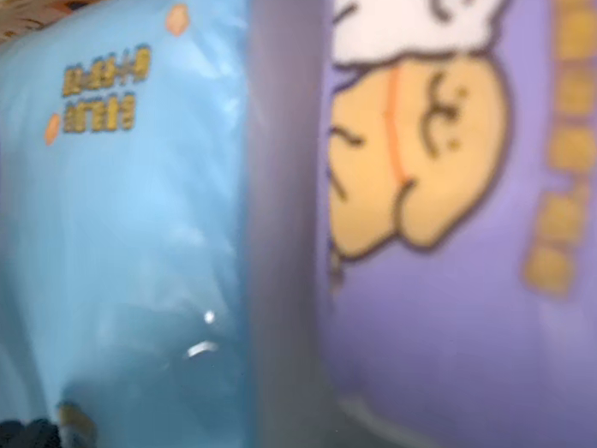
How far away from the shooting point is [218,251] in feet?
0.234

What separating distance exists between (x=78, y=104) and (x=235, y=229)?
0.043m

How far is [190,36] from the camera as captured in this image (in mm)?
73

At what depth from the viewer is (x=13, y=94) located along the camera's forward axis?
0.117 meters

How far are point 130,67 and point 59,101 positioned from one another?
0.025 m

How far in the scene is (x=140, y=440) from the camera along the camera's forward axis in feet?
0.274

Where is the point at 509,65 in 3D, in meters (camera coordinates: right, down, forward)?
(0.017, -0.012, 0.048)

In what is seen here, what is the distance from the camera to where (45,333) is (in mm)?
103

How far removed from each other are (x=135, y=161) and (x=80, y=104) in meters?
0.020

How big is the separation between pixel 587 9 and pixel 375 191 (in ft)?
0.078

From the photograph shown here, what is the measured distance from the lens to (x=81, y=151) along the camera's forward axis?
9.4 centimetres

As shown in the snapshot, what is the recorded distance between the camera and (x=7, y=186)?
119 millimetres

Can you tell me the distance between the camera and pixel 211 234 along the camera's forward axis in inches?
2.84

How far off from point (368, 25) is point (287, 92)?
1.8 centimetres

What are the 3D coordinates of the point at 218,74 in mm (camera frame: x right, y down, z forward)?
(-10, -18, 71)

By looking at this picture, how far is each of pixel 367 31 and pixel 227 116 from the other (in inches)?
0.83

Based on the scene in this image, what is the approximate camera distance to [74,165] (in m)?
0.095

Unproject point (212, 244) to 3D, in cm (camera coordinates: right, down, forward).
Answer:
(-1.1, 0.2, 7.2)
